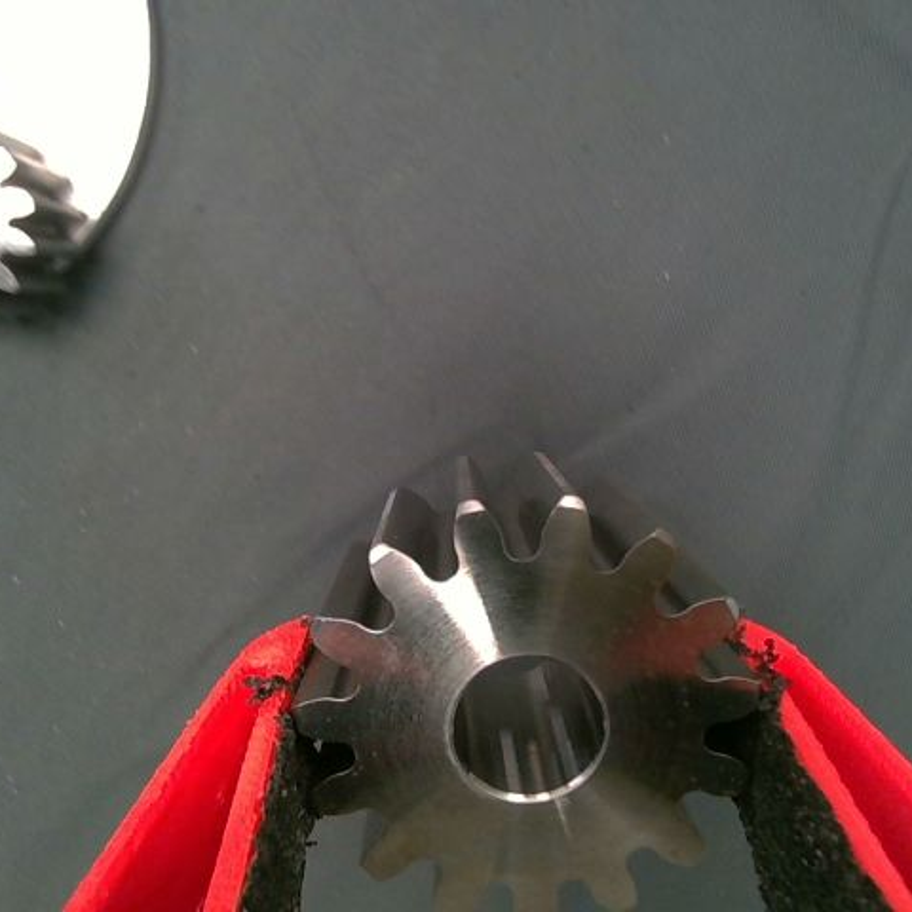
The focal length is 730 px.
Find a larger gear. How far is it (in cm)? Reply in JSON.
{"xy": [494, 656], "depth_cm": 7.4}
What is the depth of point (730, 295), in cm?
19.6
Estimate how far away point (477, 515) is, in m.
0.07
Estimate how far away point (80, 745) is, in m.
0.20
